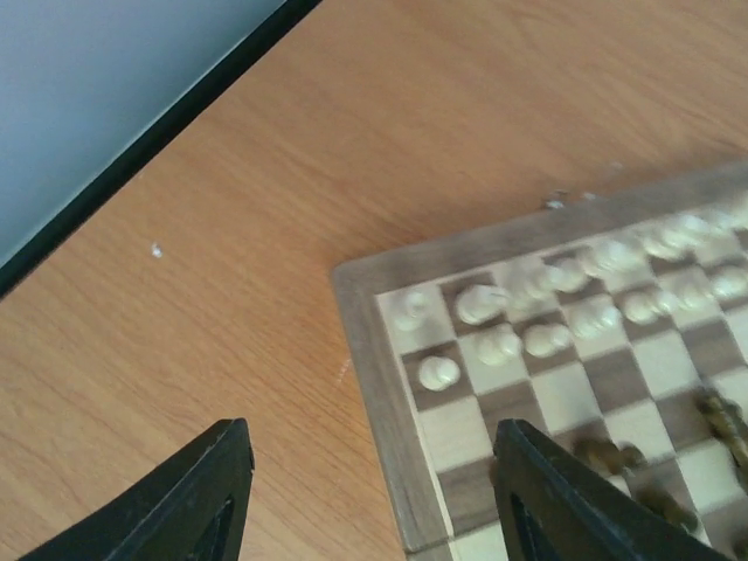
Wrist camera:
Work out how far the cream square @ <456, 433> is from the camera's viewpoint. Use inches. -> The cream square @ <456, 433> sits about 8.9 in away.
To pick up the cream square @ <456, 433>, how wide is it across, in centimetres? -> Somewhere near 3.2 cm.
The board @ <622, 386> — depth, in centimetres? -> Approximately 23.9 cm.
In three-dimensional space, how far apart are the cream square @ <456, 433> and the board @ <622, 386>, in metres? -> Close to 0.094 m.
